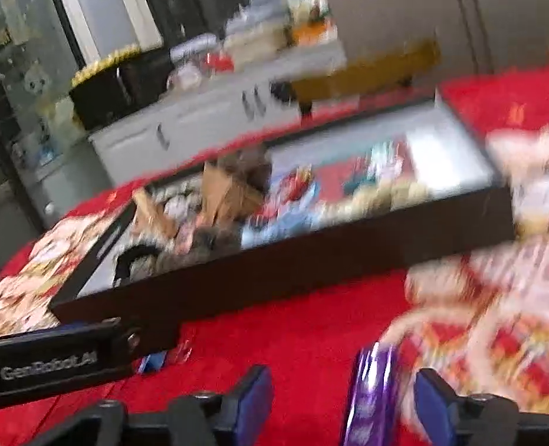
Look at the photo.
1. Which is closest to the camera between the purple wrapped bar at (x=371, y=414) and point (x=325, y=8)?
the purple wrapped bar at (x=371, y=414)
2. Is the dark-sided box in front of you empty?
No, it holds various items.
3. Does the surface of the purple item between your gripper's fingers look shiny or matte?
Shiny
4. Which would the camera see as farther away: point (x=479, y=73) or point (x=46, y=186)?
point (x=46, y=186)
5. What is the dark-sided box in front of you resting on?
A table with a red cloth
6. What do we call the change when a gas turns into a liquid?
Condensation
